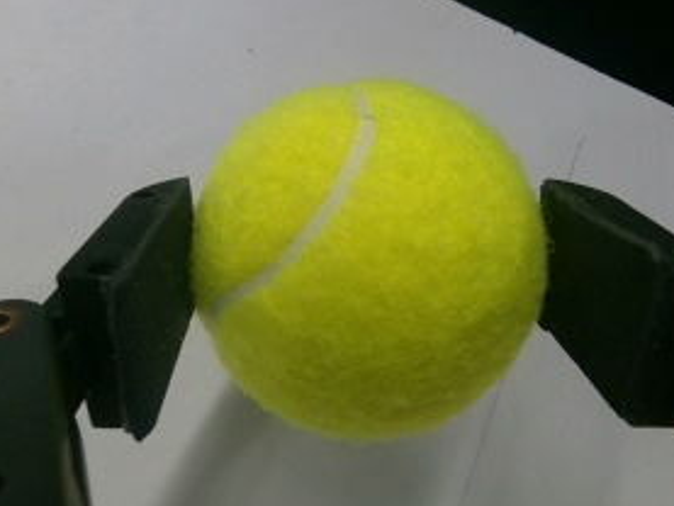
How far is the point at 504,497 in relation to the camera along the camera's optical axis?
0.153m

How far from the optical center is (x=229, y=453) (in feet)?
0.469

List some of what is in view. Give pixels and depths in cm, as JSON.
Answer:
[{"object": "fuzzy yellow tennis ball", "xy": [368, 256], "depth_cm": 8.3}]

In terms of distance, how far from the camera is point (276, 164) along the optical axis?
90 millimetres

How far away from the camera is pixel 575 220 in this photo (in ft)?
0.309

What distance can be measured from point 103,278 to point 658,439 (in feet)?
0.600

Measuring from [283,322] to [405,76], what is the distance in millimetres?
192

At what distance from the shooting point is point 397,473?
15.0 cm

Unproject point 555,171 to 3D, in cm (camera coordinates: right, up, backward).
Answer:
(9.7, 3.6, -23.6)

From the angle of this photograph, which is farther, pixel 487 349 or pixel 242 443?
pixel 242 443

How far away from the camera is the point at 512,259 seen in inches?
3.54

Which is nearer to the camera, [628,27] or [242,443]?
[242,443]

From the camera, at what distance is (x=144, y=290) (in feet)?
0.271

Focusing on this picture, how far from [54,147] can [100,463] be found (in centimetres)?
11.1

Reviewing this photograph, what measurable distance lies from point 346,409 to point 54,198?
0.440 ft

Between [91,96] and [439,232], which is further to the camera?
[91,96]

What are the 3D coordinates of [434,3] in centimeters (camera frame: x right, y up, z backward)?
(5.3, 13.7, -29.2)

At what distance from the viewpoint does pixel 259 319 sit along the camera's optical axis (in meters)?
0.090
